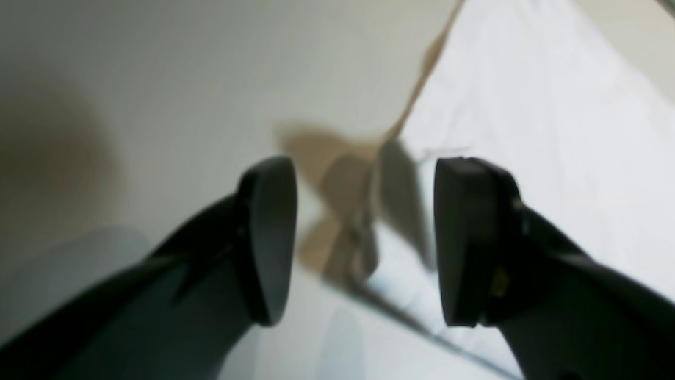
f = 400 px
Pixel 231,112 has a depth from the camera of 8.3 in.
Pixel 89,236 appears at a camera distance of 6.8 in.
When pixel 161,296 and pixel 398,17 are compared by distance to the camera, the closer is pixel 161,296.
The scene depth at pixel 250,48 is 9.0 in.
Pixel 250,48 and pixel 161,296 are 7.4 in apart.
